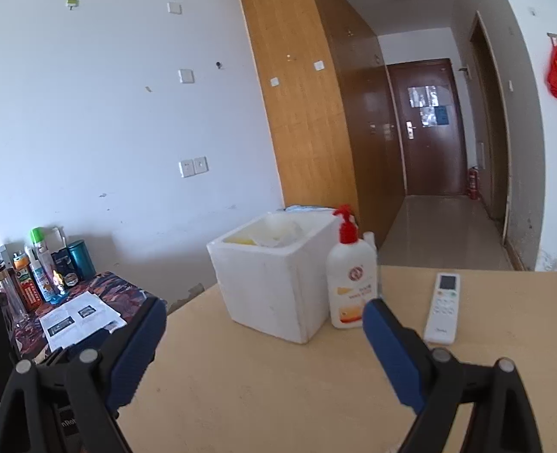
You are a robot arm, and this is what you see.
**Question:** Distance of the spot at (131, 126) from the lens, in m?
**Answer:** I'd say 1.018 m.

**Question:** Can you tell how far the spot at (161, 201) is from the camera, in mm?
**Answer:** It's roughly 1182 mm from the lens.

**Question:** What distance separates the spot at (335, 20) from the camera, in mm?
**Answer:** Roughly 1565 mm.

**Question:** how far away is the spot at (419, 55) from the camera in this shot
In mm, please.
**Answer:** Around 2854 mm.

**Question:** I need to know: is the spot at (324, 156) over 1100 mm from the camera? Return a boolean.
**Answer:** True

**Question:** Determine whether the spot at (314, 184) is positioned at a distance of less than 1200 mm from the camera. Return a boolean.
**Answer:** False

